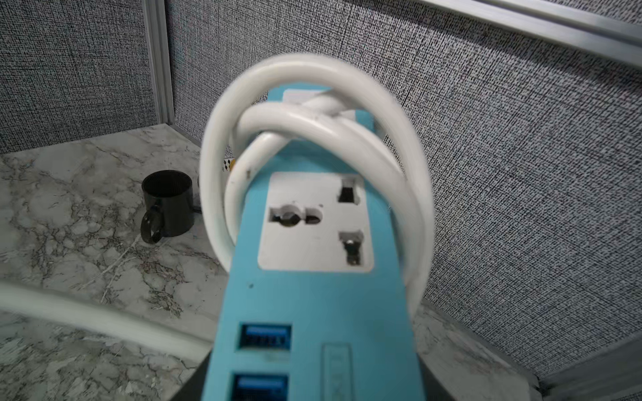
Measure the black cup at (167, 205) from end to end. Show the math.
Actual span ≈ 12.6 cm
Opposite edges: (167, 170), (167, 236)
Apparent span = 236 - 170 = 66 px
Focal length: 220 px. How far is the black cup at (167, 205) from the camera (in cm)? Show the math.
Depth = focal length · actual span / apparent span = 220 · 12.6 / 66 = 42.0 cm
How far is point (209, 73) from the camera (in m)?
0.657
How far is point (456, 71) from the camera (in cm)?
34.3
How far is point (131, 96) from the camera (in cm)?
70.5
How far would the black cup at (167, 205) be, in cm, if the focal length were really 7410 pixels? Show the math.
Depth = focal length · actual span / apparent span = 7410 · 12.6 / 66 = 1414.6 cm
